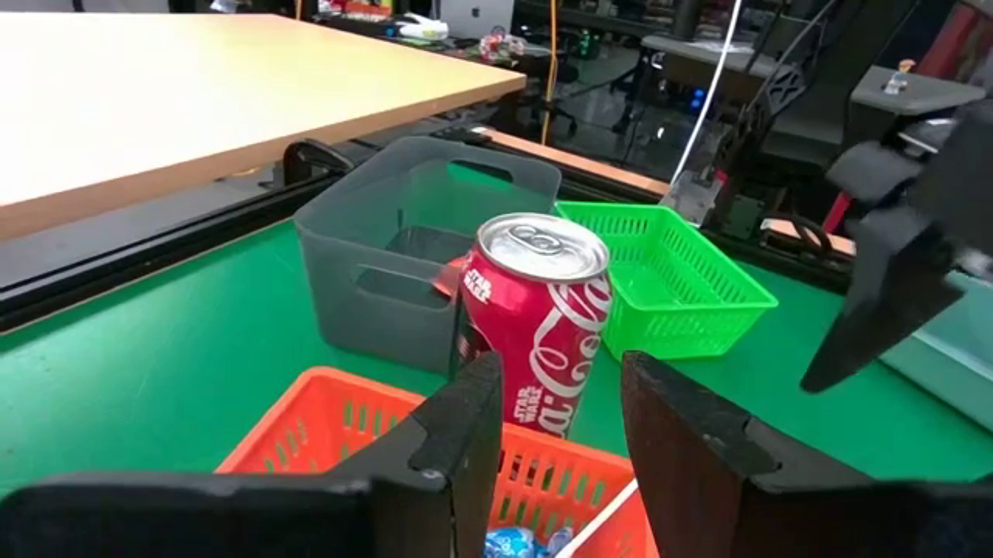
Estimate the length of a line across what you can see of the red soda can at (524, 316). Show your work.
Physical span ≈ 5.8 cm
Edge pixels: (461, 298), (600, 339)
Span in pixels = √((600 - 461)² + (339 - 298)²) = 145 px
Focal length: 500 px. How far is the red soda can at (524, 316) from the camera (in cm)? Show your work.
Distance = focal length × physical span / span in pixels = 500 × 5.8 / 145 = 20.0 cm
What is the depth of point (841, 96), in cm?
40.5
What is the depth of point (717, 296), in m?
0.37
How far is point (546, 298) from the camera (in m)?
0.19
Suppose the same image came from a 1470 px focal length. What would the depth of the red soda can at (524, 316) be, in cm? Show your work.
Distance = focal length × physical span / span in pixels = 1470 × 5.8 / 145 = 58.8 cm
